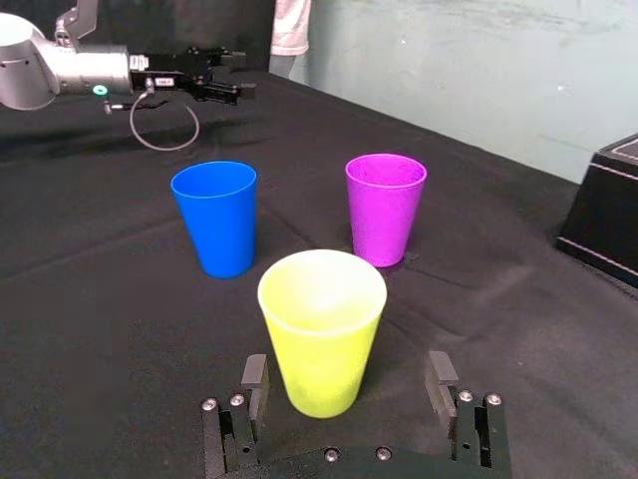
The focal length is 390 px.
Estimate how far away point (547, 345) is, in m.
0.272
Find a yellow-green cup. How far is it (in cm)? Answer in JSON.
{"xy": [322, 296], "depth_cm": 22.7}
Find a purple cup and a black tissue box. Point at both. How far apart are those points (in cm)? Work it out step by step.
Purple cup: at (389, 220), depth ≈ 30.6 cm
Black tissue box: at (599, 234), depth ≈ 33.0 cm
Gap across the image ≈ 18.3 cm
Depth gap = 33.0 - 30.6 = 2.4 cm
Total distance = √(gap across the image² + depth gap²) = √(18.3² + 2.4²) = 18.5 cm
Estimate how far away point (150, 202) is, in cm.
43.6
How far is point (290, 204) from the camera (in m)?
0.433
